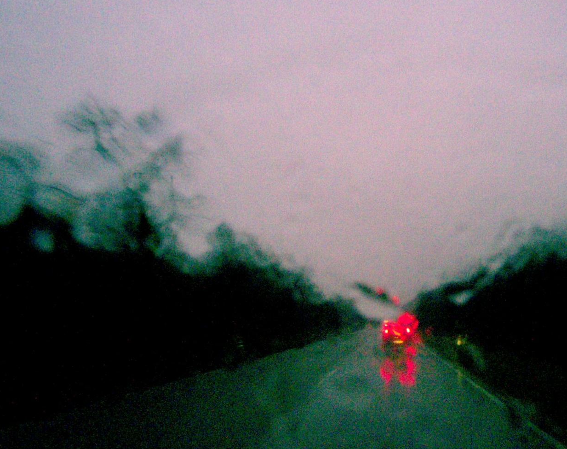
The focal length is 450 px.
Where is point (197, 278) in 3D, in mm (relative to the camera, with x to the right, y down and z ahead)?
(-5097, 3342, 28718)

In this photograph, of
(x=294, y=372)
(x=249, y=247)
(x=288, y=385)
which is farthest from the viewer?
(x=249, y=247)

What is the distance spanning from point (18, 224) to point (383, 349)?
1522 centimetres

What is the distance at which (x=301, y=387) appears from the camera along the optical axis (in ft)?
32.8

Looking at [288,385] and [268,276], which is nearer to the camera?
[288,385]

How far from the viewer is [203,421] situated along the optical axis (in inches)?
275

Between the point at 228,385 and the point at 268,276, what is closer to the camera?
the point at 228,385

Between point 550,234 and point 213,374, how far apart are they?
44.3 ft

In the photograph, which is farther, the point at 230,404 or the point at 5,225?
the point at 5,225

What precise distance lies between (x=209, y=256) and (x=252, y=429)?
25.3 m

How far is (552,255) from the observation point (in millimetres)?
17458

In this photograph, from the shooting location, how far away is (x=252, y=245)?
3791 cm

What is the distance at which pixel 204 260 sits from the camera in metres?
30.7

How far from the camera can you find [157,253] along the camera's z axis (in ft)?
76.4

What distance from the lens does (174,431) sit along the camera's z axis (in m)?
6.45

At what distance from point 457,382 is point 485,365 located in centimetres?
449

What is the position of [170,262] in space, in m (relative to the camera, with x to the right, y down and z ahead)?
(-5.64, 2.07, 24.80)

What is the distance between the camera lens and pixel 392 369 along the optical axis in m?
21.2

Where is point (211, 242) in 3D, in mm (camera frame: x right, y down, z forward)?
(-5442, 1544, 37598)

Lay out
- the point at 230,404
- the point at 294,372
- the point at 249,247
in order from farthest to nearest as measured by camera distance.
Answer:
the point at 249,247, the point at 294,372, the point at 230,404

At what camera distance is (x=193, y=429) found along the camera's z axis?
6.38 metres

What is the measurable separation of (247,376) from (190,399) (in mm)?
3371

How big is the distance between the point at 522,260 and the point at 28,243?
21588 millimetres
